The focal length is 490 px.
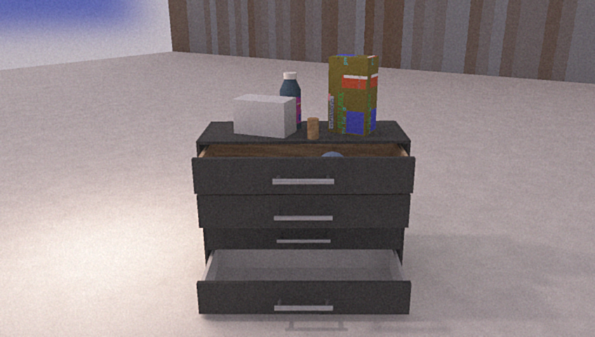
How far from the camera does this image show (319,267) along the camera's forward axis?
118.9 centimetres

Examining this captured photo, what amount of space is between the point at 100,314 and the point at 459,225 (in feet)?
3.245

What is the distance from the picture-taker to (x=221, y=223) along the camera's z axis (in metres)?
1.018

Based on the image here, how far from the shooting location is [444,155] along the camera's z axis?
81.47 inches

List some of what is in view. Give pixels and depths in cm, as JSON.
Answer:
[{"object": "cylinder", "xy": [313, 128], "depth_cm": 104.0}, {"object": "box", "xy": [352, 94], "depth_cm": 105.1}]

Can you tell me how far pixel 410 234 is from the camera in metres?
1.374

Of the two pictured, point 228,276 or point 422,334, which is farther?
point 228,276

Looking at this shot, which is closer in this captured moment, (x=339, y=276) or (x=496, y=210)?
(x=339, y=276)

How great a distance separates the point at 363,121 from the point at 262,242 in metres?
0.353

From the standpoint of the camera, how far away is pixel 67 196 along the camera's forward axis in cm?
166.0

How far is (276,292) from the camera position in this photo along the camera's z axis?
39.34 inches

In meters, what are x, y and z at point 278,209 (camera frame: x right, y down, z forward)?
(-0.039, 0.085, 1.006)

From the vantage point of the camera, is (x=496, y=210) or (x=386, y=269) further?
(x=496, y=210)

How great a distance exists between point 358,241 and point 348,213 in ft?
0.405

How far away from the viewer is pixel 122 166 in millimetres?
1960

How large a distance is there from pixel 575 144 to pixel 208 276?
1.881m

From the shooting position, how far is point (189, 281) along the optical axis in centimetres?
115.2

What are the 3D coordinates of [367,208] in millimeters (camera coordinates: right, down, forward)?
(144, 82, 1003)
